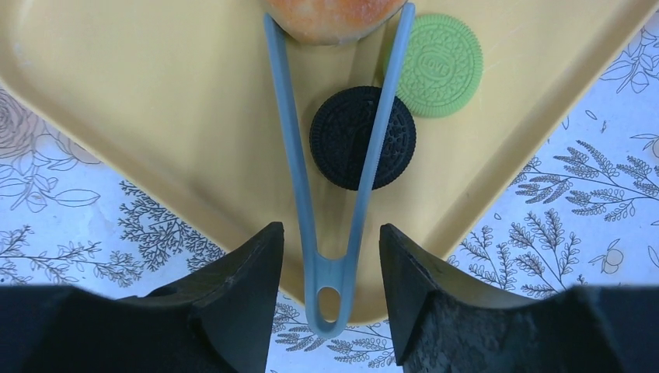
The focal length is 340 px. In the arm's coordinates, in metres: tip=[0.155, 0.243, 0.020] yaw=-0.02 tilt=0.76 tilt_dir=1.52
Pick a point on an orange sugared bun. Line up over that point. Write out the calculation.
Orange sugared bun: pixel (328, 22)
Spot straight below the gripper: (330, 225)
Offset right in the image: about -0.001 m
Offset up in the image: about 0.082 m
Image right, in the arm's axes = (cos(yaw), sin(yaw)) = (cos(-0.02), sin(-0.02)) = (1.000, -0.020)
Image up, in the arm's axes = (-sin(yaw), cos(yaw)) = (0.020, 1.000)
Move = offset right * image right + offset up * image up = -0.001 * (1.000, -0.020) + 0.082 * (0.020, 1.000) = (0.001, 0.082) m
New position = tip + move = (0.155, 0.243) + (0.001, 0.082) = (0.156, 0.325) m
Length of the move = sqrt(0.001^2 + 0.082^2) = 0.082 m
Already lined up (within 0.02 m)? 0.082 >= 0.02, so no
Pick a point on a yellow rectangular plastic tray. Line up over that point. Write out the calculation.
Yellow rectangular plastic tray: pixel (141, 71)
Spot straight below the gripper: (330, 225)
Offset right in the image: about -0.084 m
Offset up in the image: about 0.071 m
Image right, in the arm's axes = (cos(yaw), sin(yaw)) = (cos(-0.02), sin(-0.02)) = (1.000, -0.020)
Image up, in the arm's axes = (-sin(yaw), cos(yaw)) = (0.020, 1.000)
Move = offset right * image right + offset up * image up = -0.084 * (1.000, -0.020) + 0.071 * (0.020, 1.000) = (-0.083, 0.073) m
New position = tip + move = (0.155, 0.243) + (-0.083, 0.073) = (0.072, 0.316) m
Length of the move = sqrt((-0.083)^2 + 0.073^2) = 0.111 m
Already lined up (within 0.02 m)? 0.111 >= 0.02, so no
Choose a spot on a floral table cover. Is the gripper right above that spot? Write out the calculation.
Floral table cover: pixel (566, 233)
Spot straight below the gripper: (330, 225)
Offset right in the image: about 0.121 m
Offset up in the image: about -0.008 m
Image right, in the arm's axes = (cos(yaw), sin(yaw)) = (cos(-0.02), sin(-0.02)) = (1.000, -0.020)
Image up, in the arm's axes = (-sin(yaw), cos(yaw)) = (0.020, 1.000)
Move = offset right * image right + offset up * image up = 0.121 * (1.000, -0.020) + (-0.008) * (0.020, 1.000) = (0.121, -0.010) m
New position = tip + move = (0.155, 0.243) + (0.121, -0.010) = (0.276, 0.233) m
Length of the move = sqrt(0.121^2 + (-0.010)^2) = 0.121 m
Lined up (within 0.02 m)? 0.121 >= 0.02, so no
